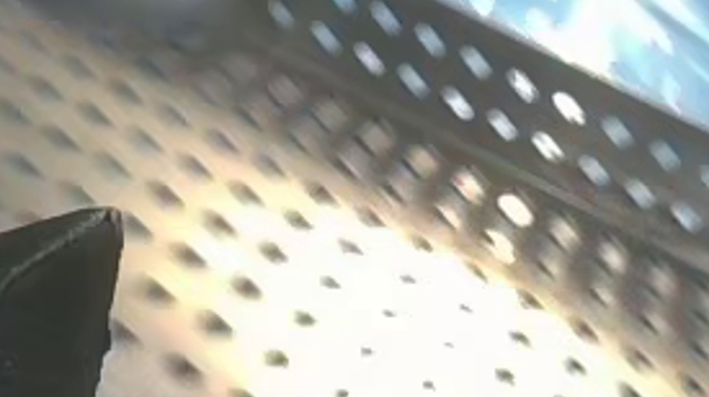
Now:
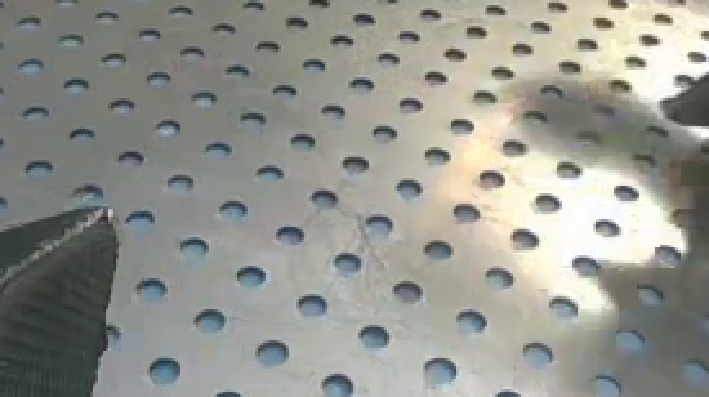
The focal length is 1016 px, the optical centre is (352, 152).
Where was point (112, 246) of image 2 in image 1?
on the gripper
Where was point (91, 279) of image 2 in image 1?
on the gripper
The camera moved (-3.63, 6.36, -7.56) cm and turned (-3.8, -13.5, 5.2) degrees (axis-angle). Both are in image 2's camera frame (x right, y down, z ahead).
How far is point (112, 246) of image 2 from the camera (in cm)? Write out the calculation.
Match in image 1: it moves with the camera, so can't triangulate
Depth by eye ≈ 9.9 cm
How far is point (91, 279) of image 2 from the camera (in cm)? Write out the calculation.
Match in image 1: it moves with the camera, so can't triangulate
Depth by eye ≈ 9.4 cm
